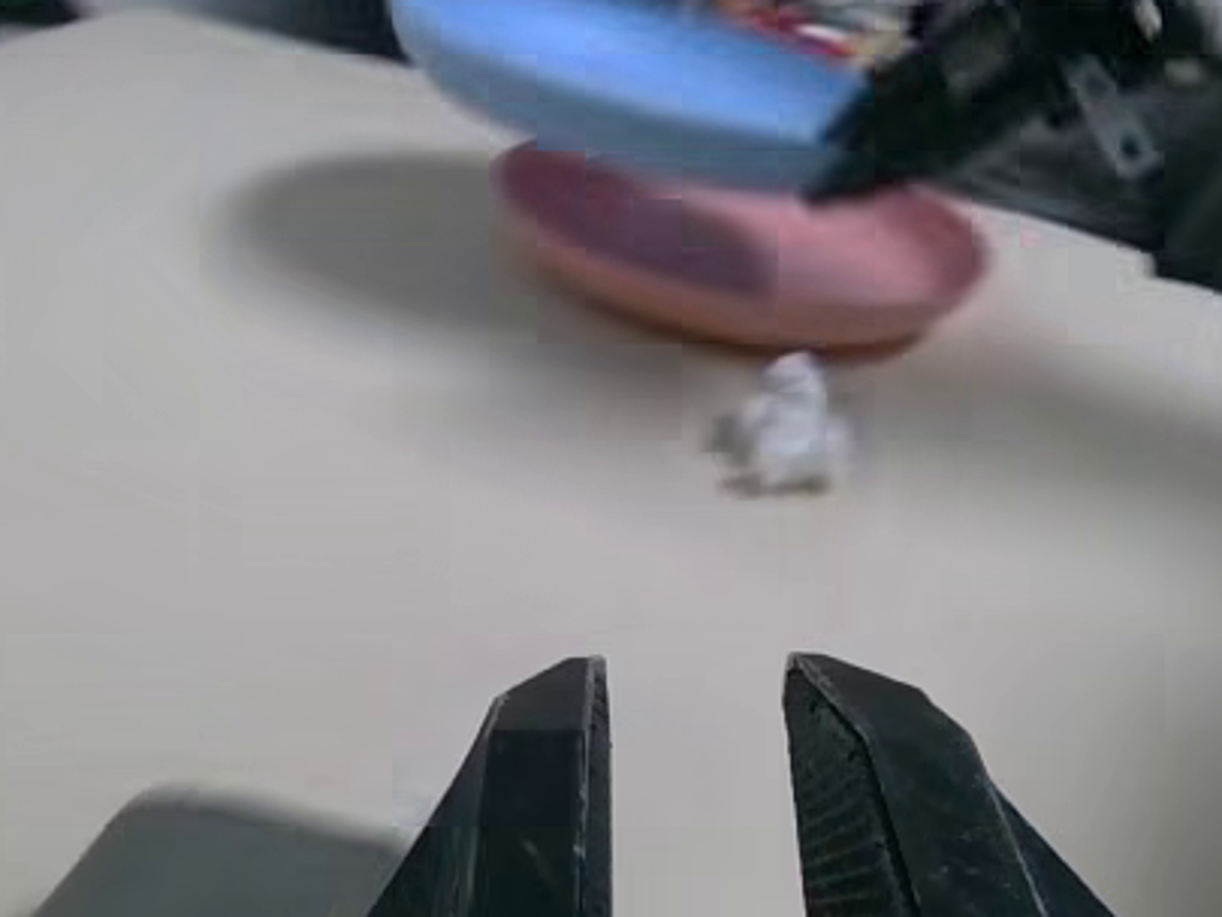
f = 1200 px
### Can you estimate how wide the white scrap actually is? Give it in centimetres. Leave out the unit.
3.1

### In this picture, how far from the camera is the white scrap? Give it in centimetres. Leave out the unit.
33.8

